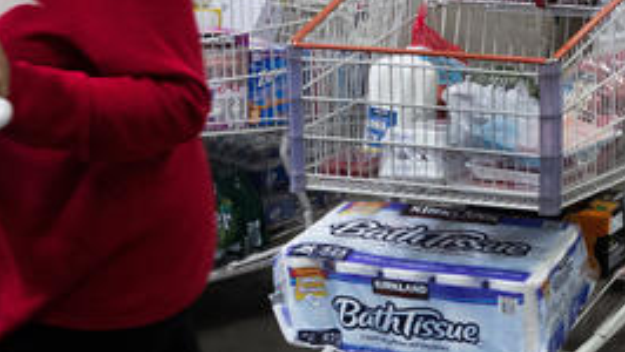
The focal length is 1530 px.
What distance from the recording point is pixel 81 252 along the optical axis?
2.24m

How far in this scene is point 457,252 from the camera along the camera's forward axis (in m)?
4.07

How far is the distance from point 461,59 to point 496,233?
0.59m

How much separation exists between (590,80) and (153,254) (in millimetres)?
1961

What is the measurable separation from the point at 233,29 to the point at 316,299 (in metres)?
1.12

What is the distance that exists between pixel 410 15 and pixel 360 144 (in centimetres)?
81

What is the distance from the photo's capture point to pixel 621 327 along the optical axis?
4475 mm

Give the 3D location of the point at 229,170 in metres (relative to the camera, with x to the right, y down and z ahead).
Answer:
(-0.27, -0.02, 5.07)

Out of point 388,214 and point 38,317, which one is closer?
point 38,317

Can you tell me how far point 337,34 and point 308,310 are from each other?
80 cm

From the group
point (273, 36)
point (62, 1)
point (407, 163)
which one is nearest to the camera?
point (62, 1)

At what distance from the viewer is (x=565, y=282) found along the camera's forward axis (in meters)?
4.06

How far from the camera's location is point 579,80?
3.94 m

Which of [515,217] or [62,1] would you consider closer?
[62,1]

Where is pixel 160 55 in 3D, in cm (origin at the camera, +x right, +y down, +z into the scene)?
(-21, -17, 215)

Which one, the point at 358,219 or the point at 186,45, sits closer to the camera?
the point at 186,45

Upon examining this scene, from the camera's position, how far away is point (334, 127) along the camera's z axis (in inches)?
161

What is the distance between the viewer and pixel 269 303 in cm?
522

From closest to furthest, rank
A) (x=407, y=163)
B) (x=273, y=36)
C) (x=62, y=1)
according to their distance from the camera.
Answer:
(x=62, y=1) < (x=407, y=163) < (x=273, y=36)

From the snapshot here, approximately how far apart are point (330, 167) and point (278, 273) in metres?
0.36

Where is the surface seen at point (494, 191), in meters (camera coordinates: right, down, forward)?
(0.46, 0.04, 3.87)

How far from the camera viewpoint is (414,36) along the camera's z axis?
441 cm

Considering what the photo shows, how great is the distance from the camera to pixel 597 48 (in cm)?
399
